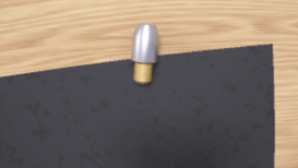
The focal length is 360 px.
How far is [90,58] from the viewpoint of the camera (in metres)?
0.226

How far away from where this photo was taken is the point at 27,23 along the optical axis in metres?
0.221

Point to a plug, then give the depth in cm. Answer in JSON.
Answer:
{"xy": [144, 51], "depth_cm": 20.8}

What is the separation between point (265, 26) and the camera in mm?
220

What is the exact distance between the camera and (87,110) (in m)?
0.234
